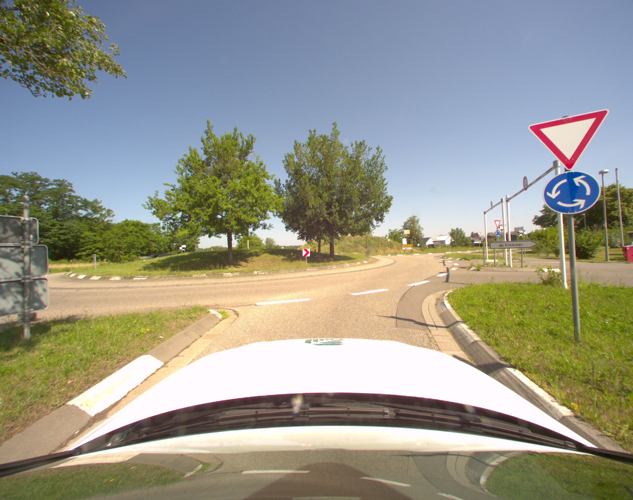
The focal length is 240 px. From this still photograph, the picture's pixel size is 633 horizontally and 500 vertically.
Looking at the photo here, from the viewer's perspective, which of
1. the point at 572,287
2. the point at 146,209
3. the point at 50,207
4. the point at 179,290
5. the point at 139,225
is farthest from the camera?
the point at 50,207

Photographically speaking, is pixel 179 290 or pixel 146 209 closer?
pixel 179 290

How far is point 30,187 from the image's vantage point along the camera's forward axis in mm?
56633

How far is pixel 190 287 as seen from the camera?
9.78m

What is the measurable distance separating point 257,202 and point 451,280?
37.6 ft

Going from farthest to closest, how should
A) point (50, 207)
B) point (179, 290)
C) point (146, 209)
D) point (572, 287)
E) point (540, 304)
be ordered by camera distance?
point (50, 207) → point (146, 209) → point (179, 290) → point (572, 287) → point (540, 304)

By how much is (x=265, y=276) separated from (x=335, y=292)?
5.13 m

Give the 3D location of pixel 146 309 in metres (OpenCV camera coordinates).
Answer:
(-4.44, 1.53, 6.01)

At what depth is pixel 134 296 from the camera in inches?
330

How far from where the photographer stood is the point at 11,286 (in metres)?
3.50

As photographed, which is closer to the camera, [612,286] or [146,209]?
[612,286]

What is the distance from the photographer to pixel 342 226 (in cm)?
1644

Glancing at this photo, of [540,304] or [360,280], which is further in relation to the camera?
[360,280]

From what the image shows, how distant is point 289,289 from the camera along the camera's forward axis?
342 inches

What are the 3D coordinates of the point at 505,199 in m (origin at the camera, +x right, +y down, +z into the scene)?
(2.86, -0.75, 3.68)

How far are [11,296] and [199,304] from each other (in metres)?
2.84

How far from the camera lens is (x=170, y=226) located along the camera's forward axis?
14.5 meters

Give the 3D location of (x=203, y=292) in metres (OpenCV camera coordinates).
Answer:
(-4.28, 1.59, 8.63)

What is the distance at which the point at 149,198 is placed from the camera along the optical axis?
43.4 feet

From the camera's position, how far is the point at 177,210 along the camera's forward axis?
14.0 meters

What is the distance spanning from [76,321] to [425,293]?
8680mm

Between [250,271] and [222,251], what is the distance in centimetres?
834

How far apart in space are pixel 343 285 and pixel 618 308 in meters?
6.81
